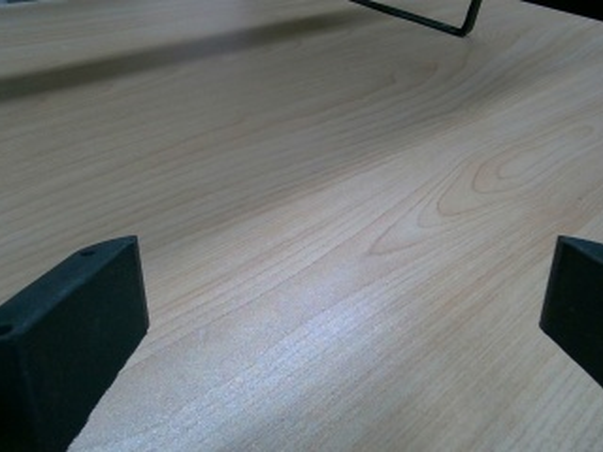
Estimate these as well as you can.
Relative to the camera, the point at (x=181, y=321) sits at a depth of 7.4 in.
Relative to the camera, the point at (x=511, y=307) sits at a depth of 7.9 in.
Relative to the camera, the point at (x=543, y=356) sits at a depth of 7.1 in.
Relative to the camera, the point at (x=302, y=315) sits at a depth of 7.6 in.
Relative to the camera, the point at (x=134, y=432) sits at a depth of 5.8 in.
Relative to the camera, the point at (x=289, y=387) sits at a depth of 6.4 in.
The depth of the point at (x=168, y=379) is 6.5 in.
